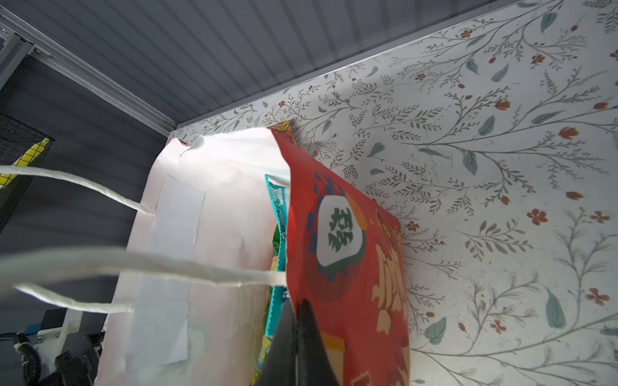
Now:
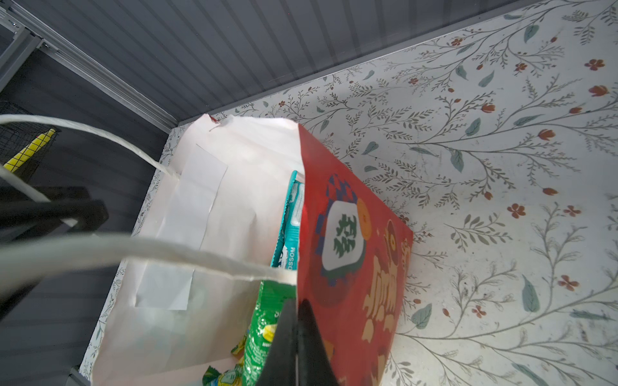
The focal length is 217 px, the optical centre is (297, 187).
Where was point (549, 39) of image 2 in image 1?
[569, 28]
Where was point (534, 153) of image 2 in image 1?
[555, 153]
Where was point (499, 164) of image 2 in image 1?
[516, 165]
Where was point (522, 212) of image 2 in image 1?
[544, 218]
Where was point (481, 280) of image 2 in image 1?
[499, 292]
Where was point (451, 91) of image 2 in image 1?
[461, 87]
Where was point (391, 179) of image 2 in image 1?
[399, 182]
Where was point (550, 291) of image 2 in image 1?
[578, 305]
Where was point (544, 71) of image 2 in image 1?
[564, 63]
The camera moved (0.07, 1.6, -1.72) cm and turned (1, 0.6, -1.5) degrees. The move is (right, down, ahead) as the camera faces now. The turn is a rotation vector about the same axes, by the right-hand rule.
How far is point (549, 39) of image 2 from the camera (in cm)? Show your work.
Match in image 1: (569, 28)
Lens distortion: small, but non-square pixels can throw off triangulation
Estimated depth ≈ 31.8 cm
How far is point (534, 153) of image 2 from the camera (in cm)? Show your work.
Match in image 1: (555, 153)
Lens distortion: small
Without the rotation = (555, 153) rotated by (-1, -0.6, 1.5) degrees = (550, 164)
Disparity in x = 550 - 534 = 16 px
Pixels from centre = 550 - 297 = 253 px
Depth = (focal length · move right - pixels from centre · move ahead) / disparity = (217 · 0.07 - 253 · (-1.72)) / 16 = (15.19 - (-435.16)) / 16 = 450.35 / 16 = 28.1 cm
